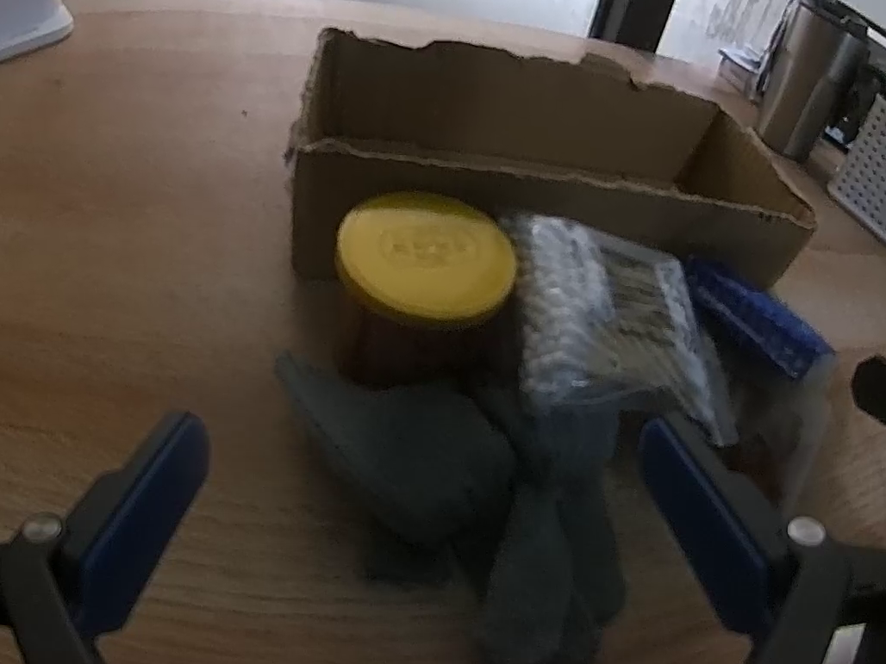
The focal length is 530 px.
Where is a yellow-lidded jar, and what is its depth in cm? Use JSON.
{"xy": [426, 268], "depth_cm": 16.3}
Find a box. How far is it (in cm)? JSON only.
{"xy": [489, 127], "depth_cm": 31.2}
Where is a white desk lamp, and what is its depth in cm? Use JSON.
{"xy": [19, 11], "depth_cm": 32.9}
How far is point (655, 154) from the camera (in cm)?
32.8
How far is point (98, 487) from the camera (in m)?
0.075
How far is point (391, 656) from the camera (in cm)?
13.0
